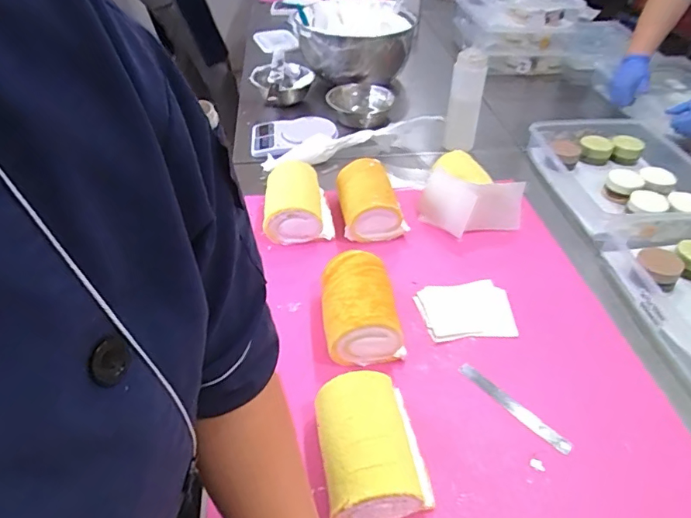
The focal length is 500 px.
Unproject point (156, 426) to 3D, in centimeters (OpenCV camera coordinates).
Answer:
(-9.3, 8.3, 24.7)

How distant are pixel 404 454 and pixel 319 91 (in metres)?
1.024

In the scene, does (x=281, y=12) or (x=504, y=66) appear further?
(x=281, y=12)

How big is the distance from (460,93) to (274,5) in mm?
997

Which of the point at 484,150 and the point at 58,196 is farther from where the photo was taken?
the point at 484,150

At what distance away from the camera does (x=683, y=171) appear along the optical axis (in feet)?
3.348

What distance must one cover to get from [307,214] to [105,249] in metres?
0.640

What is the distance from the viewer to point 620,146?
3.580ft

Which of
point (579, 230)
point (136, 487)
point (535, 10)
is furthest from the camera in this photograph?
point (535, 10)

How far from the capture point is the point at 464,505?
566 millimetres

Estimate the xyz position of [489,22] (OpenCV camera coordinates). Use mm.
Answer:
(400, -654, 1388)

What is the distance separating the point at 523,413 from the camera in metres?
0.654

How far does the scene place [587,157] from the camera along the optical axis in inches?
42.51

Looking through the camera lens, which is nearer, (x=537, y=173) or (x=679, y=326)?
(x=679, y=326)

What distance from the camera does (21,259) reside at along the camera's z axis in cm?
18.8

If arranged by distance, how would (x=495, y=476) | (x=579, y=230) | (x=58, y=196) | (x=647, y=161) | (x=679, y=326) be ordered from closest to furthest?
(x=58, y=196), (x=495, y=476), (x=679, y=326), (x=579, y=230), (x=647, y=161)

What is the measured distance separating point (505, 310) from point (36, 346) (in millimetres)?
684

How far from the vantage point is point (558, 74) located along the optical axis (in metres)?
1.445

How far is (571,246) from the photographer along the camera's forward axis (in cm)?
91.5

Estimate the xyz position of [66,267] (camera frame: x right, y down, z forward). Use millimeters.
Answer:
(-114, 3, 205)

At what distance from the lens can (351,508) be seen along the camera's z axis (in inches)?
19.84

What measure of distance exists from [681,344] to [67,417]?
2.572 ft

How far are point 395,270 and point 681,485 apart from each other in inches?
18.46
